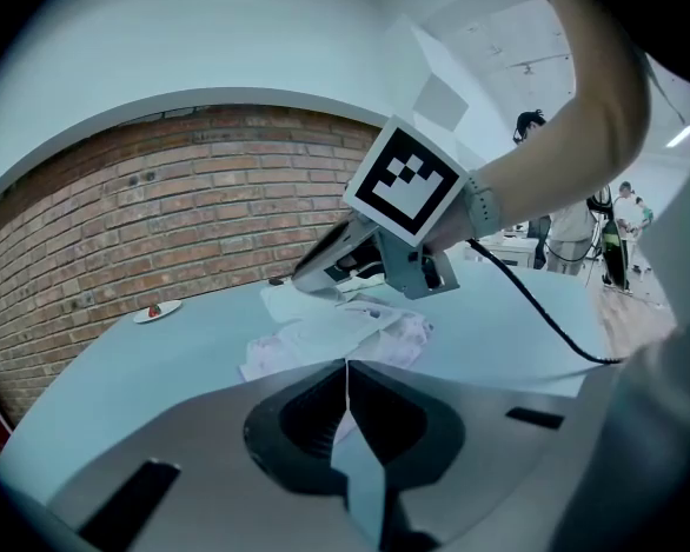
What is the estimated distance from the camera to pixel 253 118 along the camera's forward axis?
485 mm

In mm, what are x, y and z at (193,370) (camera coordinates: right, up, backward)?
(-209, -132, -185)

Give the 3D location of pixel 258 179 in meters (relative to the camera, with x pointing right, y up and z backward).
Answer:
(-0.312, 0.348, -0.555)

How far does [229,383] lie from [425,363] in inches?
9.10

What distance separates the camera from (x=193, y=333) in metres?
0.279

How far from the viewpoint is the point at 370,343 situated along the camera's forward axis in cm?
13.8

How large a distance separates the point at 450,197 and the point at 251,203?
64.4 centimetres

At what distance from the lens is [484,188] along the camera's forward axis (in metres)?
0.115

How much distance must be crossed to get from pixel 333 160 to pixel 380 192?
73.4 cm

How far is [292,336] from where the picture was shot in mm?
147

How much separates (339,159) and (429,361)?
81.1 cm

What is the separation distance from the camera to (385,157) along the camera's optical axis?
94mm

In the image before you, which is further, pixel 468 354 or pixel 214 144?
pixel 214 144

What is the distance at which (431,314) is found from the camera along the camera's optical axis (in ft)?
0.918

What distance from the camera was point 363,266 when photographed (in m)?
0.167

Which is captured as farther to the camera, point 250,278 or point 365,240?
point 250,278

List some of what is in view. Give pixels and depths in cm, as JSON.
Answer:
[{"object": "pack", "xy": [325, 344], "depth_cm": 13.7}]

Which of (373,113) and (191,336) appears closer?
(191,336)
